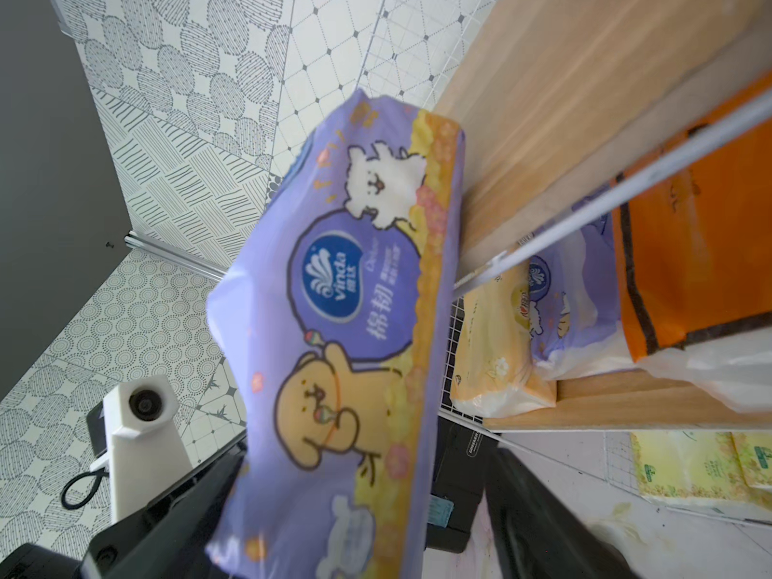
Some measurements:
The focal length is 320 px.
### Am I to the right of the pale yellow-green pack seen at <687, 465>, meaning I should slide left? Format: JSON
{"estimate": false}

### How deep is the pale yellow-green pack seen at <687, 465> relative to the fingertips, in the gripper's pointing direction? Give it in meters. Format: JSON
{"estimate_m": 0.149}

